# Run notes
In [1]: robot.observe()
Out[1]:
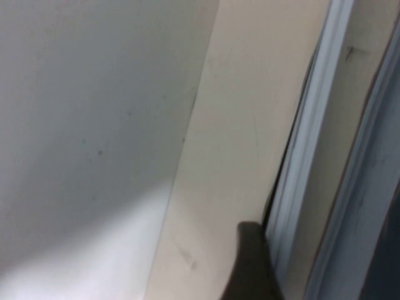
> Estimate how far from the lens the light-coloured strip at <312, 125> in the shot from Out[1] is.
11.7cm.
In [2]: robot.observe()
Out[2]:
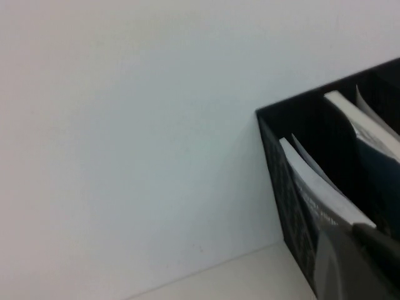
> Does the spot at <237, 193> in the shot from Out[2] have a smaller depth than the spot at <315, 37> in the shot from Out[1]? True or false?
False.
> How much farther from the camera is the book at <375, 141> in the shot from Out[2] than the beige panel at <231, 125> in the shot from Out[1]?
32.3cm.
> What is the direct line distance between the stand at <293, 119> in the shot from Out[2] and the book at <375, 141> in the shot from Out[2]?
11.9cm.
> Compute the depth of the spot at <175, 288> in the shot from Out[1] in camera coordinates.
14.0cm.
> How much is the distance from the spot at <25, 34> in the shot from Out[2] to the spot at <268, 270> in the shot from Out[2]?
50.6cm.
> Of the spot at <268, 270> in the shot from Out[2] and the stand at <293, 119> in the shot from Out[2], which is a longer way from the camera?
The spot at <268, 270> in the shot from Out[2].
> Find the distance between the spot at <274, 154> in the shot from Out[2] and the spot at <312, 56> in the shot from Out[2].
14.0cm.
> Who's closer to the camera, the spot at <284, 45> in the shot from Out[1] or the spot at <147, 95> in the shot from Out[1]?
The spot at <147, 95> in the shot from Out[1].
